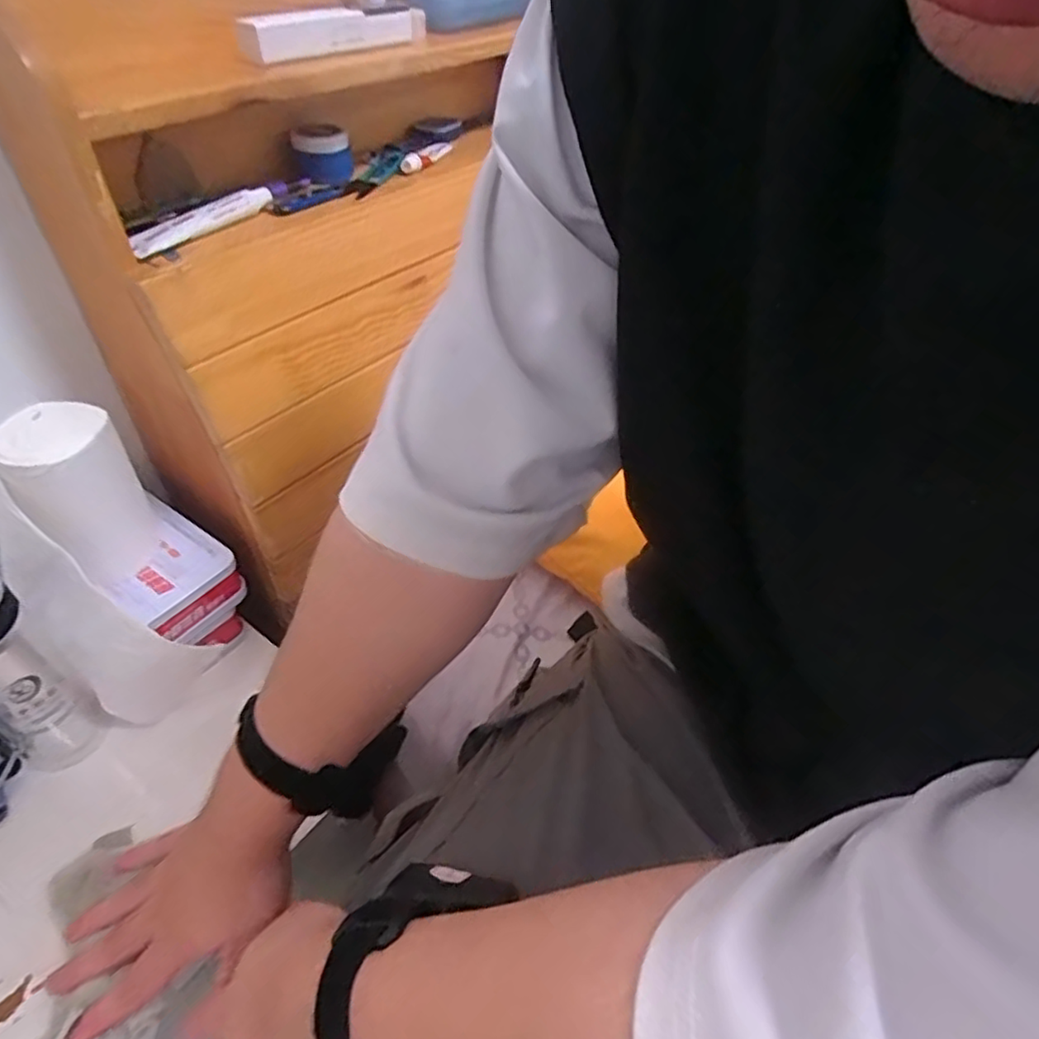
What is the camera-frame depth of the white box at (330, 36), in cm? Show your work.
Edge pixels: (237, 43), (425, 22)
Actual size across the view ≈ 15.3 cm
Apparent size = √((425 - 237)² + (43 - 22)²) = 189 px
Focal length ≈ 650 px
Depth = focal length · actual size / apparent size = 650 · 15.3 / 189 = 52.6 cm
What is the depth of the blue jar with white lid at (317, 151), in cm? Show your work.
Edge pixels: (292, 154), (352, 154)
Actual size across the view ≈ 5.4 cm
Apparent size = 352 - 292 = 60 px
Depth = focal length · actual size / apparent size = 650 · 5.4 / 60 = 58.5 cm
